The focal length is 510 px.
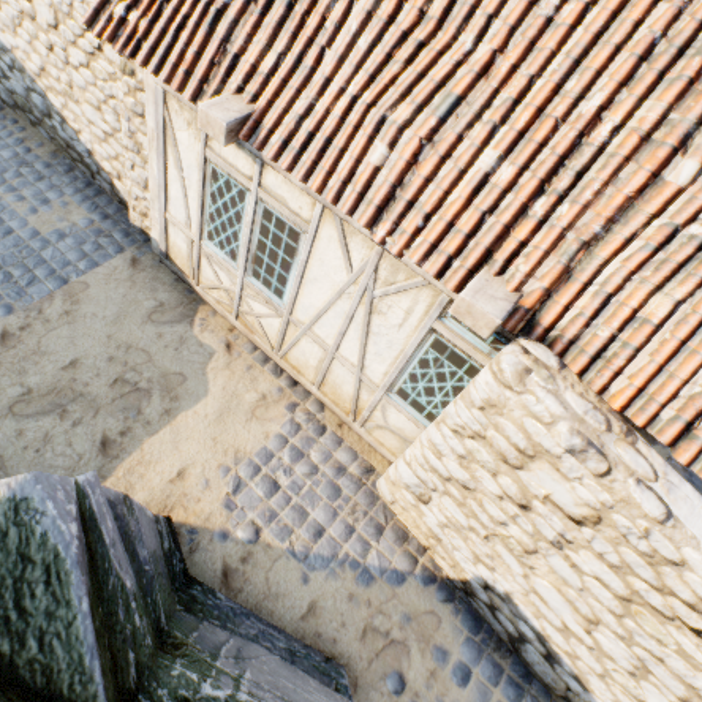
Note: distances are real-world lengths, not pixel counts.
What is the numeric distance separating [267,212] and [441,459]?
304 cm

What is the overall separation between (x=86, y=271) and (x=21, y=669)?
5.50 meters

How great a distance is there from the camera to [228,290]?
21.6ft

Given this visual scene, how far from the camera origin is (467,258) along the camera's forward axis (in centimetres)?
424

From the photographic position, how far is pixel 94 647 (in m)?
2.66

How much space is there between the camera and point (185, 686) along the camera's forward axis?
3284mm

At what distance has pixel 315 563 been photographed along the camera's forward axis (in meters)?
5.70

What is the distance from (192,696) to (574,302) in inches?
151

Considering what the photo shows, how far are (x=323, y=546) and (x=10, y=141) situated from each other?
26.4 ft

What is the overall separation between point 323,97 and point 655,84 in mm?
2617

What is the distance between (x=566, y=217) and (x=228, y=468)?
4.38 m

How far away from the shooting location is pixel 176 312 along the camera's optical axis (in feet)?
22.6

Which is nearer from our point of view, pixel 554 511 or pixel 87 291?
pixel 554 511

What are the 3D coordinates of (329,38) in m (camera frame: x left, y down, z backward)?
(0.21, -2.86, -4.43)

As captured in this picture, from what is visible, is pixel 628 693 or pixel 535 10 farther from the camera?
pixel 628 693

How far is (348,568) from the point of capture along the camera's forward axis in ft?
19.0

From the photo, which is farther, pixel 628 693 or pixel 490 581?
pixel 490 581

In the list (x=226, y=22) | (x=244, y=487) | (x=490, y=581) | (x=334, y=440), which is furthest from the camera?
(x=334, y=440)

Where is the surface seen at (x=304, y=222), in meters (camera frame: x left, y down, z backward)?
(0.48, -1.29, -4.93)

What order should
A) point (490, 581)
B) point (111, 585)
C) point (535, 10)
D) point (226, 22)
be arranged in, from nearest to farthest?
point (111, 585) → point (535, 10) → point (226, 22) → point (490, 581)

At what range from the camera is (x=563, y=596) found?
15.7ft

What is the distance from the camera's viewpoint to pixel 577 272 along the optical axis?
4.13 meters

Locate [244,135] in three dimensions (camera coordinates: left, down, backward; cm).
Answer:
(103, -207, -461)
